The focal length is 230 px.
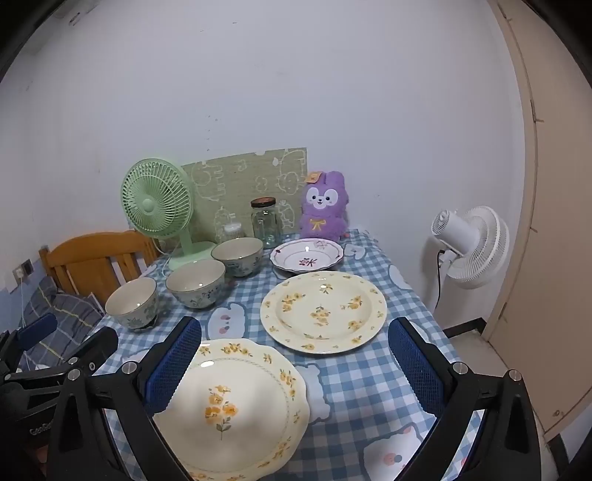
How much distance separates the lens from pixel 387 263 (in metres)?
0.504

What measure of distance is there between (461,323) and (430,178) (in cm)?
91.1

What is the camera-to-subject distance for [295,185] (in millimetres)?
680

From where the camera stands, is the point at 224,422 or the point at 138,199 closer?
the point at 224,422

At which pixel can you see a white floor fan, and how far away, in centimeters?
(470, 246), 55.7 centimeters

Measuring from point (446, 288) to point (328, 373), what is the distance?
923mm

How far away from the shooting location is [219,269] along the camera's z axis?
0.449m

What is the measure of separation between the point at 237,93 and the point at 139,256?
0.690 metres

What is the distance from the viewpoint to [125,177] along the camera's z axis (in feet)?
1.434

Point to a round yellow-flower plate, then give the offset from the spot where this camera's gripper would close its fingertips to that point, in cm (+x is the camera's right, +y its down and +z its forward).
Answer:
[323,311], offset (4.9, 6.2, 25.6)

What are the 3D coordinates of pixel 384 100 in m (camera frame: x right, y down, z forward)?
(0.287, -0.491, 0.561)

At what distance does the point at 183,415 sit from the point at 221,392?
0.205ft

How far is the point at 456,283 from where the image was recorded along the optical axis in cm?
60.7

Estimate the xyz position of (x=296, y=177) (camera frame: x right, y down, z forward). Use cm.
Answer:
(0.6, -23.5, 67.0)

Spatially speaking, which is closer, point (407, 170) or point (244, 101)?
point (244, 101)

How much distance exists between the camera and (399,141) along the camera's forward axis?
0.621 metres

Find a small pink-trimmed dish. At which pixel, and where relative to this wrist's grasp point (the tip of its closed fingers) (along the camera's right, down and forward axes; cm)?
(306, 257), offset (3.0, -2.8, 44.7)

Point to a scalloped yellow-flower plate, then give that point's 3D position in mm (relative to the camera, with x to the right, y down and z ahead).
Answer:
(237, 407), at (-69, 187, 227)

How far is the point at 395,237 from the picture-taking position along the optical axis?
763mm

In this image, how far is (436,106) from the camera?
55.7cm

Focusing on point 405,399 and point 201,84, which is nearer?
point 405,399
